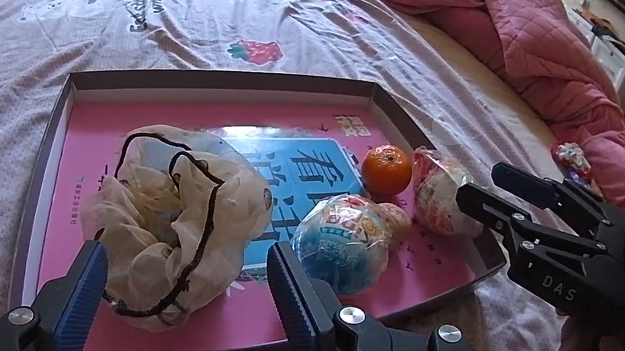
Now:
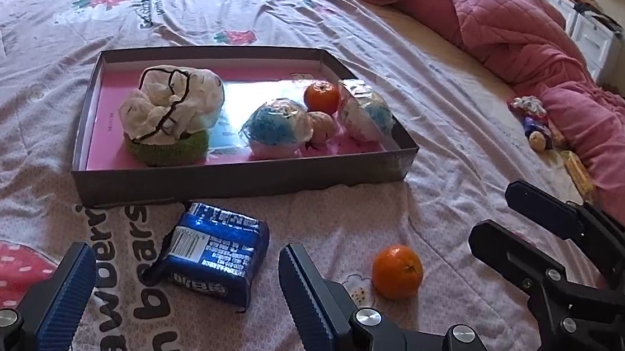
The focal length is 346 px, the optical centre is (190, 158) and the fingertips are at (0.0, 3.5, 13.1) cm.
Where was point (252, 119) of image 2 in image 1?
[309, 242]
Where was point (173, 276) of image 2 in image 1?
out of view
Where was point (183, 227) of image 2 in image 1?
out of view
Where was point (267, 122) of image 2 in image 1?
[338, 259]
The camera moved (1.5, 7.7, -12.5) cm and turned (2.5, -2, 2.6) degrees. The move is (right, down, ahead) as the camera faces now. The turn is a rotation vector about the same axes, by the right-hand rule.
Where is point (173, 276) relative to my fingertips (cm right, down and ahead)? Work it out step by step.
Match in image 1: out of view, so can't triangulate
Depth by eye ~ 20.0 cm
Right of the camera ~ -1.0 cm
Down from the camera ~ 7.1 cm
Offset = (right, down, depth) - fingertips = (-1.0, 7.1, 20.0) - (0.0, 3.5, 13.1) = (-1.0, 3.6, 6.9) cm
If I closed now, would that point be between the fingertips? no
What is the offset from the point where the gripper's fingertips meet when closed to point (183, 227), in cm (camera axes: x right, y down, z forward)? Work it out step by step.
Match in image 1: out of view, so can't triangulate
Depth by eye ~ 21.1 cm
Right of the camera = (x - centre x) * depth / focal length = (183 - 190) * 21.1 / 346 = -0.4 cm
Down from the camera = (y - centre y) * depth / focal length = (227 - 158) * 21.1 / 346 = 4.2 cm
Offset = (right, down, depth) - fingertips = (-0.4, 4.2, 21.1) - (0.0, 3.5, 13.1) = (-0.4, 0.7, 8.0) cm
If I closed now, would that point be between the fingertips? no
